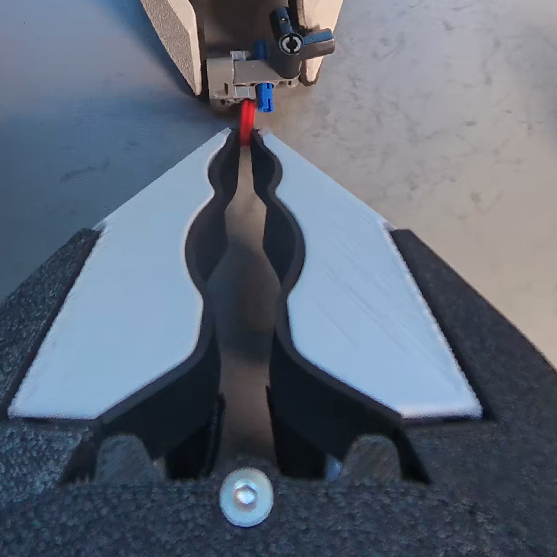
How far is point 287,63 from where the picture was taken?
13.3 cm

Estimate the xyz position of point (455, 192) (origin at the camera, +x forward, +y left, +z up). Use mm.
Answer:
(153, -55, 29)

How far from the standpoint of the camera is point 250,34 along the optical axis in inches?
5.98

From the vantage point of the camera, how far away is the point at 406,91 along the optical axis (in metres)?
0.154

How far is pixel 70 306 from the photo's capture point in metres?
0.079

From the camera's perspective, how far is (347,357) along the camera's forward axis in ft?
0.246

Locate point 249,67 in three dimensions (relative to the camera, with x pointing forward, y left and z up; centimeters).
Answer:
(14.1, 0.9, 6.7)

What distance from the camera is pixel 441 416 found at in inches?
2.76

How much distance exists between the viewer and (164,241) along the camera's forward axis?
0.300 feet

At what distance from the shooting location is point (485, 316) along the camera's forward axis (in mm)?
82

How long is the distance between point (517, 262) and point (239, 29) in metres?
0.116

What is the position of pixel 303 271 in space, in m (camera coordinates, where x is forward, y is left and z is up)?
(0.087, -0.004, 0.002)

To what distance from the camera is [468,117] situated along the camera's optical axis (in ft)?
0.509
